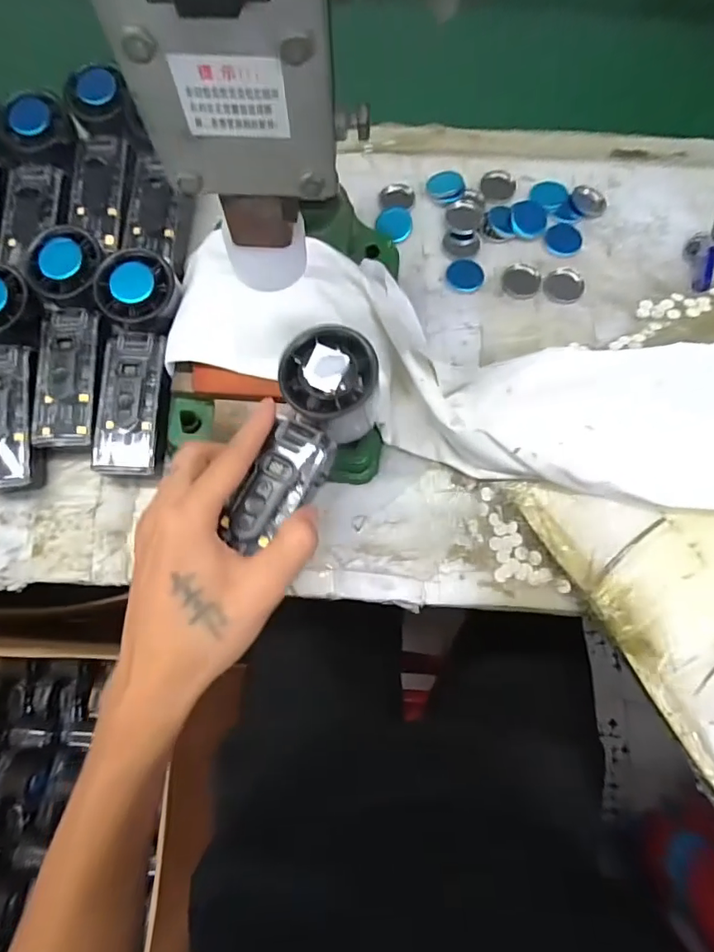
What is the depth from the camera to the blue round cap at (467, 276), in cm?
42.1
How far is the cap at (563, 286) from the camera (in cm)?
41.4
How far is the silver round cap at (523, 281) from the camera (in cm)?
41.5
